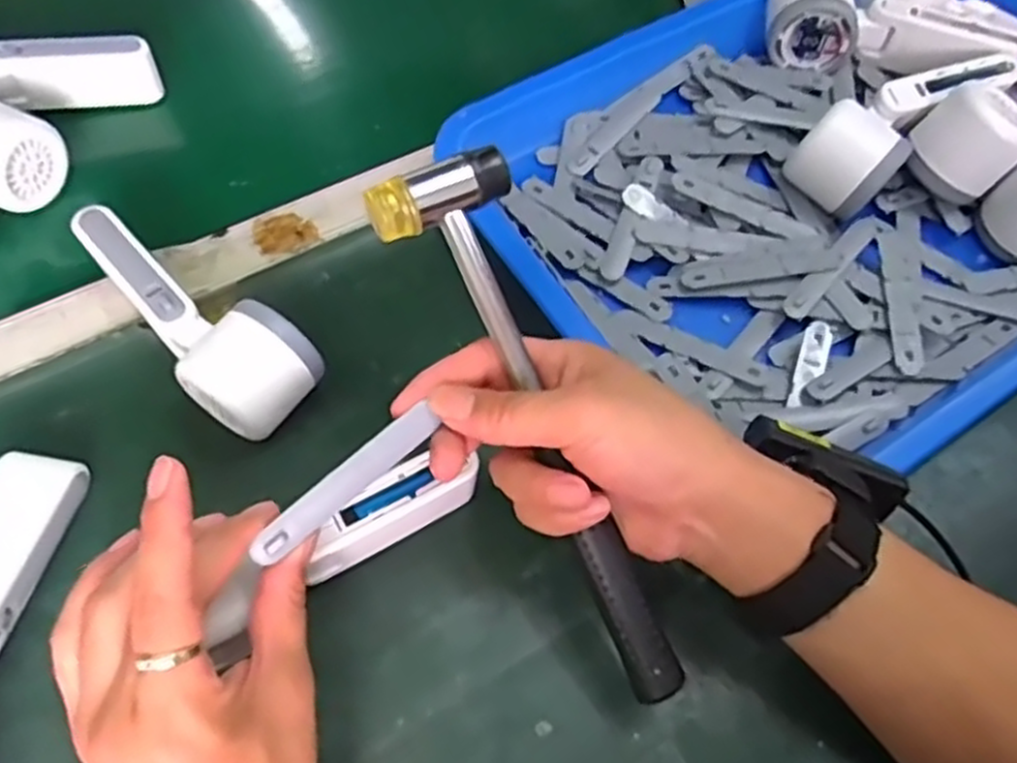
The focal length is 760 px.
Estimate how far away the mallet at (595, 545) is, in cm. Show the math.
Endpoints: (424, 167), (683, 685)
Real size ≈ 24.6 cm
Apparent size = √((683 - 424)² + (685 - 167)²) = 579 px
Distance = focal length · real size / apparent size = 760 · 24.6 / 579 = 32.3 cm
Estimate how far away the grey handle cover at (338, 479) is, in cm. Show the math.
Endpoints: (252, 561), (432, 411)
Real size ≈ 9.6 cm
Apparent size = √((432 - 252)² + (561 - 411)²) = 234 px
Distance = focal length · real size / apparent size = 760 · 9.6 / 234 = 31.2 cm
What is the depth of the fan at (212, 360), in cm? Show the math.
Endpoints: (73, 216), (296, 407)
Real size ≈ 15.8 cm
Apparent size = √((296 - 73)² + (407 - 216)²) = 294 px
Distance = focal length · real size / apparent size = 760 · 15.8 / 294 = 40.8 cm
